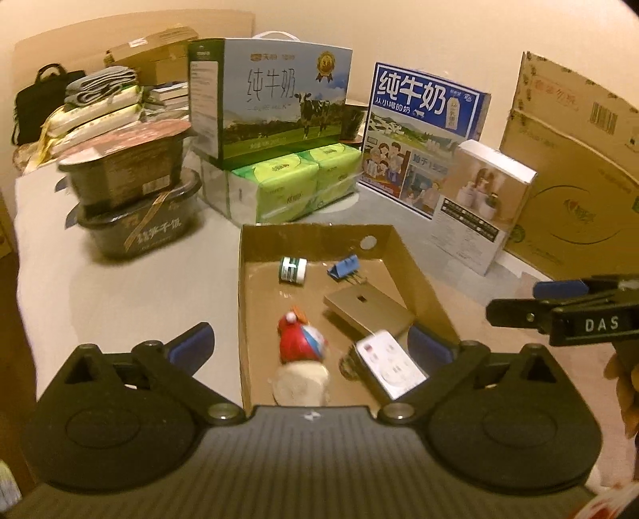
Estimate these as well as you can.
Does the small white-and-green jar span more than 0.7 in in width?
Answer:
yes
In terms of the image's left and right, which way does the open cardboard tray at 319,235 go to reach the blue milk box at 423,131?
Answer:
right
When the blue milk box at 423,131 is moved over to the flat tan box at 368,313, does it end up farther from the camera or closer to it?
Answer:
closer
To move the white box at 483,200 onto the spot where the open cardboard tray at 319,235 is, which way and how far in camera left/right, up/down and forward/back? (Unit: inches) Count right and down and forward as positive.
Answer:
-9.9, +2.2, +0.0
Someone wants to drag the white box at 483,200 to the small white-and-green jar. Do they drag it right or left in the picture?
Answer:
left
